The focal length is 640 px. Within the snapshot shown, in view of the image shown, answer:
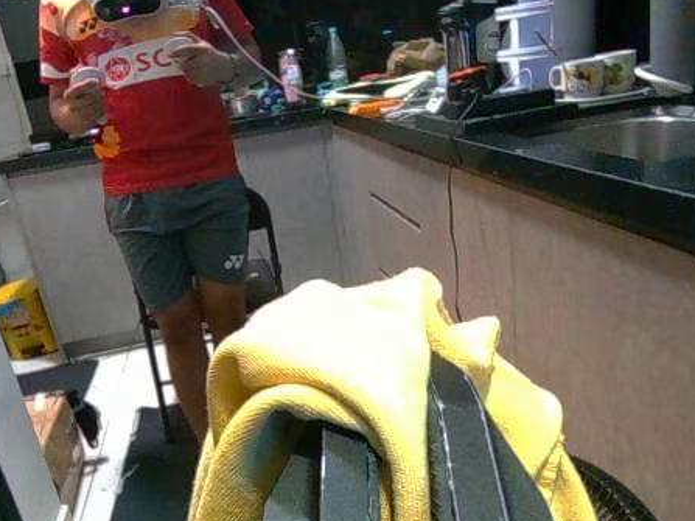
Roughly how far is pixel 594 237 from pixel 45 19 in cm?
123.1

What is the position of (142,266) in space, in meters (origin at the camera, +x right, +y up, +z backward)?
(-0.475, -0.015, -1.458)

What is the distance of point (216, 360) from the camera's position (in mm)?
91

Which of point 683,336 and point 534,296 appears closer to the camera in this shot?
point 683,336

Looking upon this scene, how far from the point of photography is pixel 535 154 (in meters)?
0.91

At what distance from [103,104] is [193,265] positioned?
1.335ft

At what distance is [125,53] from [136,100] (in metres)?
0.10

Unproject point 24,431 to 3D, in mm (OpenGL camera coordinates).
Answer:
(-670, -355, -1273)

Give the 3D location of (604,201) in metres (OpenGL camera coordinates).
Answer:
(0.290, 0.066, -0.745)

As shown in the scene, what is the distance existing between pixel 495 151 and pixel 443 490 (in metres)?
0.98

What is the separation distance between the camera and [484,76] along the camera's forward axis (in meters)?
1.43

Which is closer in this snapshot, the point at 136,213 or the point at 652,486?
the point at 652,486

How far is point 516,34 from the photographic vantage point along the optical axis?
1.53m

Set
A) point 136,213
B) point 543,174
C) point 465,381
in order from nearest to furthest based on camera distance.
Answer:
point 465,381 → point 543,174 → point 136,213

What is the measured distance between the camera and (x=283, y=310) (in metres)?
0.10

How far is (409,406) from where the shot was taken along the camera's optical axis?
7.9cm

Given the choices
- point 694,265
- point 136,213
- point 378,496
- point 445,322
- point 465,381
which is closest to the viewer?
point 378,496

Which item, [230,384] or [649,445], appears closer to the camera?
[230,384]

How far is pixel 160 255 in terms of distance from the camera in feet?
4.77

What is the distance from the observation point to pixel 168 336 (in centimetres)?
150.5

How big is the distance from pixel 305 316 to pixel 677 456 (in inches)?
29.90

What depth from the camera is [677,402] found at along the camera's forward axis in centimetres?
70.8

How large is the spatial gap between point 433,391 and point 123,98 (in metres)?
1.44
